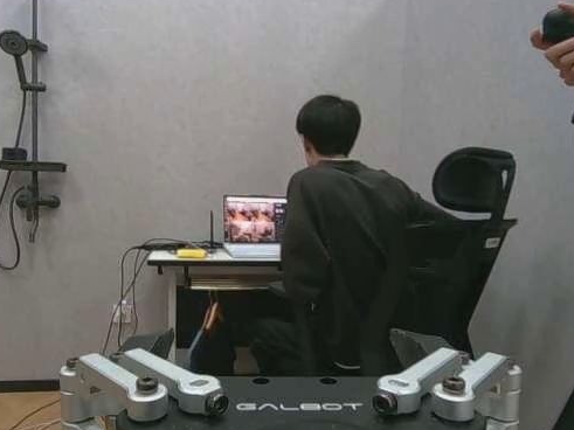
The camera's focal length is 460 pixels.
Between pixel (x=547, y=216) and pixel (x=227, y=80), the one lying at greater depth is pixel (x=227, y=80).
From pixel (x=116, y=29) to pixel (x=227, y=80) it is 58 cm.
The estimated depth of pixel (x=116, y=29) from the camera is 219 cm.
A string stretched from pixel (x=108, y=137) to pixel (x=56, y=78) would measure 36 cm.
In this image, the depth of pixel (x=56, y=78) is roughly 214 cm.
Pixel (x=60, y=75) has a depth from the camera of 215 cm.
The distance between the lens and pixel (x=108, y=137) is 220 cm.
